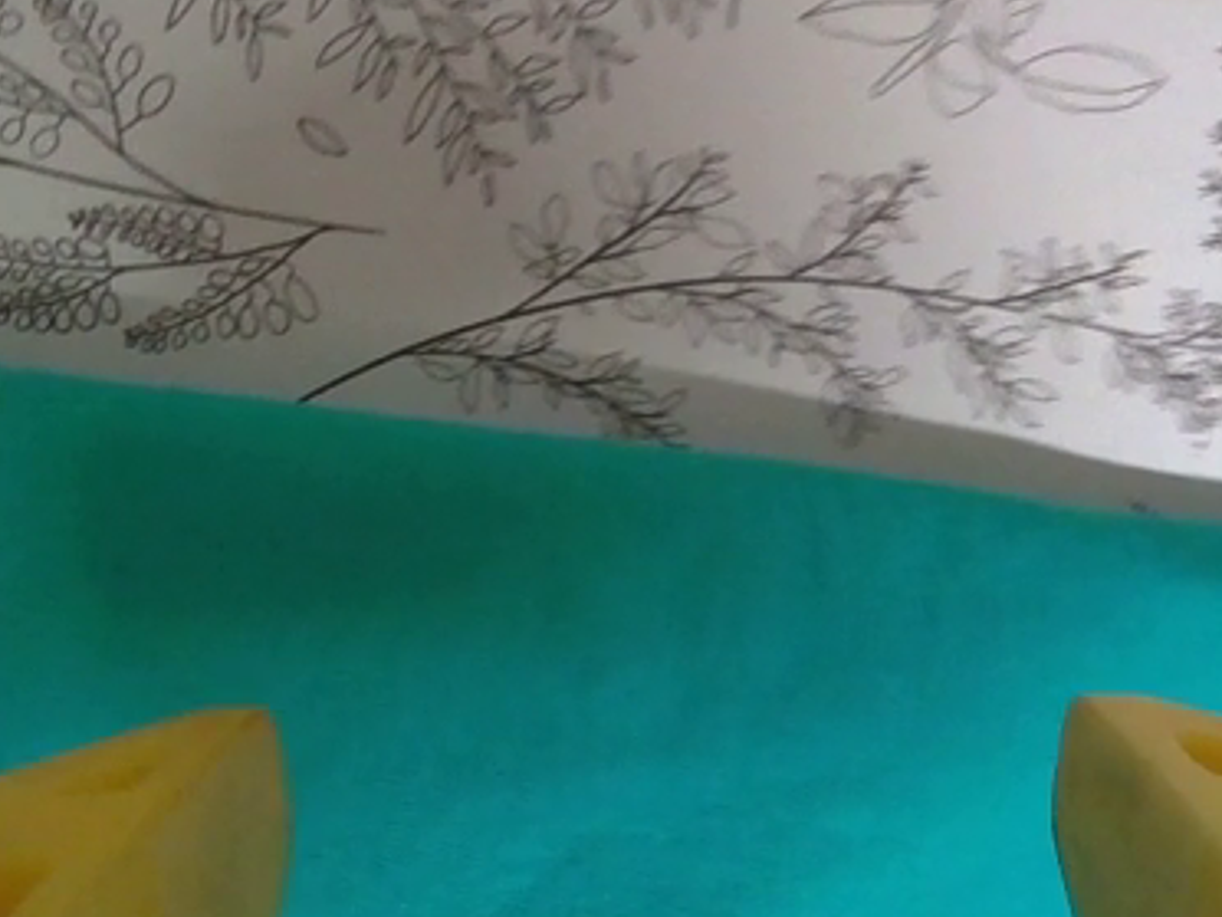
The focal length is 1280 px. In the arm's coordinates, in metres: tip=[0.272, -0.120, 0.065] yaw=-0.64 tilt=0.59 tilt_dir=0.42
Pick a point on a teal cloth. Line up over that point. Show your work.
Teal cloth: pixel (671, 741)
Going straight down, the gripper lands at: (548, 644)
Offset right in the picture ≈ 0.013 m
Offset up in the picture ≈ -0.011 m
Picture right, in the arm's axes = (cos(yaw), sin(yaw)) = (cos(-0.64), sin(-0.64)) = (0.802, -0.597)
Picture up, in the arm's axes = (-sin(yaw), cos(yaw)) = (0.597, 0.802)
Move = offset right · picture right + offset up · picture up = 0.013 · (0.802, -0.597) + (-0.011) · (0.597, 0.802) = (0.004, -0.017) m
New position = tip + move = (0.272, -0.120) + (0.004, -0.017) = (0.276, -0.137) m
Distance to move = √(0.004² + (-0.017)²) = 0.017 m
Already lined up (within 0.02 m)? 0.017 < 0.02, so yes
